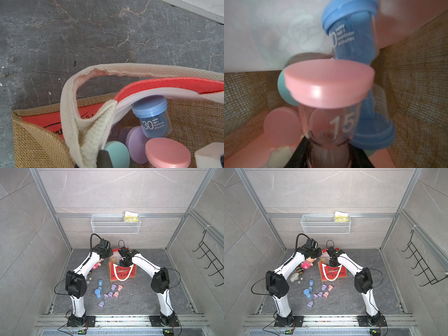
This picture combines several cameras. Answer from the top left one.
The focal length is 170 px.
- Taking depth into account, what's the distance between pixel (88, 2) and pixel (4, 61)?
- about 180 millimetres
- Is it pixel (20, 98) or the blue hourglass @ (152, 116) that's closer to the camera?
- the blue hourglass @ (152, 116)
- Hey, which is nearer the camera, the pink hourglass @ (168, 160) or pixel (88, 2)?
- the pink hourglass @ (168, 160)
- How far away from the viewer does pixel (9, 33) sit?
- about 247 millimetres
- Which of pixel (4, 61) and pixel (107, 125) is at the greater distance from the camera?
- pixel (4, 61)
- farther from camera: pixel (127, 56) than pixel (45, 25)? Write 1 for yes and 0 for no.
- 1
